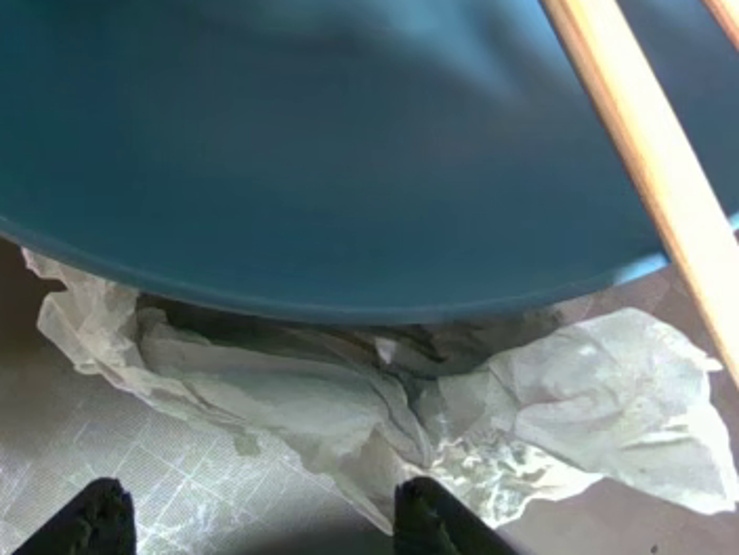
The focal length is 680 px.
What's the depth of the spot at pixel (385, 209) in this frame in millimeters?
103
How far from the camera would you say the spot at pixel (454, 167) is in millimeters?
115
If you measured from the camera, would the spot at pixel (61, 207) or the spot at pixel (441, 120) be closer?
spot at pixel (61, 207)
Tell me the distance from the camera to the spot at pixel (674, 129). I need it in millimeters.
90
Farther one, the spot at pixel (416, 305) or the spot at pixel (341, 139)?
spot at pixel (341, 139)
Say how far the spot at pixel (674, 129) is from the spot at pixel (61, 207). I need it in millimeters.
74
